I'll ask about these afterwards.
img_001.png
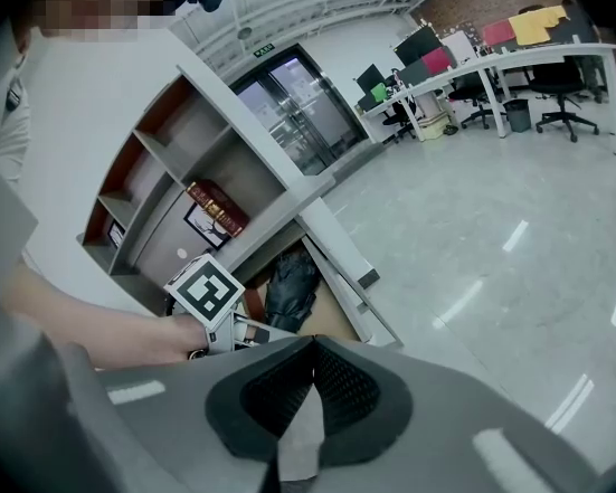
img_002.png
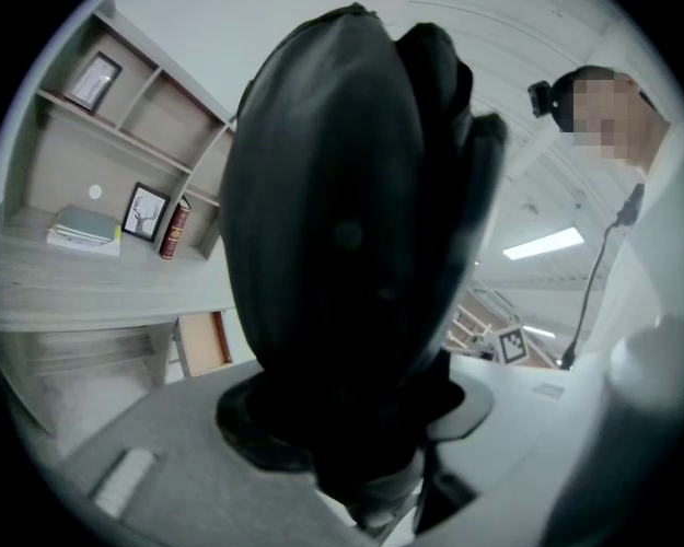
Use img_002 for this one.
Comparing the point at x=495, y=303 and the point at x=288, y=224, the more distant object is the point at x=495, y=303.
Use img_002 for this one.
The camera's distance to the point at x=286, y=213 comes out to six centimetres.
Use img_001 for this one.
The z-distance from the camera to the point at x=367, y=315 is eighty-five centimetres.
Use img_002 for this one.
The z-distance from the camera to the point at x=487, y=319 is three hundred ninety-six centimetres.
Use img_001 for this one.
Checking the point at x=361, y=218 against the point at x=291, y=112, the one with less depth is the point at x=361, y=218.
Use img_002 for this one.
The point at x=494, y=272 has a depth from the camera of three hundred three centimetres.
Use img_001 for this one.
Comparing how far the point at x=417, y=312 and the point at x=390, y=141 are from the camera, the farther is the point at x=390, y=141.
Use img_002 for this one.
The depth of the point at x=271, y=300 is seven centimetres.
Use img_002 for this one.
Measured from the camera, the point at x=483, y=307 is four hundred nine centimetres away.
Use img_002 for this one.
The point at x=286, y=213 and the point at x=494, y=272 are four hundred sixty-six centimetres apart.
